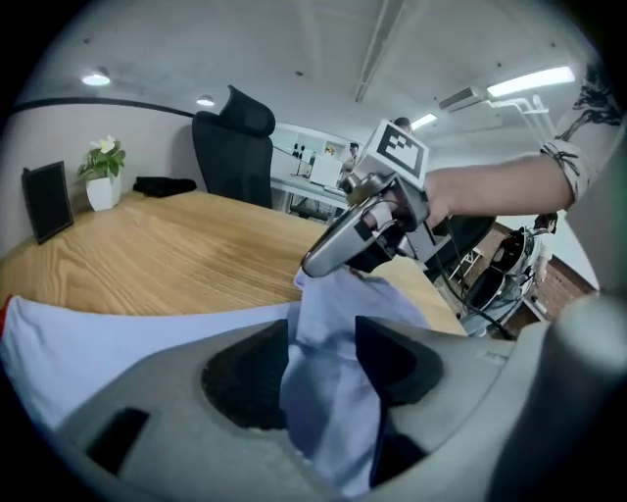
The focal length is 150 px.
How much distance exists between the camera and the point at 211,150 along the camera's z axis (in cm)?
39.3

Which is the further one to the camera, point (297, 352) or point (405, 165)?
point (405, 165)

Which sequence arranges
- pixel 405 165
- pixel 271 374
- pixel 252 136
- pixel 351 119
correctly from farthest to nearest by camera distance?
pixel 351 119 > pixel 252 136 > pixel 405 165 > pixel 271 374

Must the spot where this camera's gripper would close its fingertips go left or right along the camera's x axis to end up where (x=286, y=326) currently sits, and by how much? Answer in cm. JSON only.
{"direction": "left", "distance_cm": 2.9}

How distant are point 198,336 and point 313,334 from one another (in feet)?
0.286

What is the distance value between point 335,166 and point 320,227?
1235 mm

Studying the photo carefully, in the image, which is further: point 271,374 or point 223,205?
point 223,205

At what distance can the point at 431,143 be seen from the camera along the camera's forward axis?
3.652 metres

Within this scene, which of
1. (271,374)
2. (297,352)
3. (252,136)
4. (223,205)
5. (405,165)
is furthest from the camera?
(252,136)

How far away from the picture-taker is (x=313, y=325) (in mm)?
115

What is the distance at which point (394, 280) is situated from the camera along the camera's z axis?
0.224m

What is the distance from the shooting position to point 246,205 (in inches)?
13.46

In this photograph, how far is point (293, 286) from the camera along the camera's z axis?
15.7cm

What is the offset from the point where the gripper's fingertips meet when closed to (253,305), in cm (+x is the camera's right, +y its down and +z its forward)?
(-6.8, -0.2, 1.1)

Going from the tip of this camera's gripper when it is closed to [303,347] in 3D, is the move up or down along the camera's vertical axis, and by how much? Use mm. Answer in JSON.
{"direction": "down", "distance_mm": 23}

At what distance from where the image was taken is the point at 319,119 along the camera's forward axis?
13.076ft

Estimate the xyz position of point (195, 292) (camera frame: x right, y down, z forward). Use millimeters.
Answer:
(-114, 41, 108)

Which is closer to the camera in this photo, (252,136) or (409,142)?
(409,142)

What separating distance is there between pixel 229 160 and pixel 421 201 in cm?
65.7

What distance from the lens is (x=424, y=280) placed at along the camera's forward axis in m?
0.256

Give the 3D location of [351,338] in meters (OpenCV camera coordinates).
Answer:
(0.026, 0.077, 0.112)

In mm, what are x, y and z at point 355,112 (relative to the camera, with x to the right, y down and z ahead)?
(1119, -4380, 3690)

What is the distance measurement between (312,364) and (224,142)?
70.0 cm

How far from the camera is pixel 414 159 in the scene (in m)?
0.122

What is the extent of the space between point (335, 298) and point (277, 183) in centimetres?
110.3

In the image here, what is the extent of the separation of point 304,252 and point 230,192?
51.2cm

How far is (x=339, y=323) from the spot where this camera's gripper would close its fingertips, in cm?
2.0
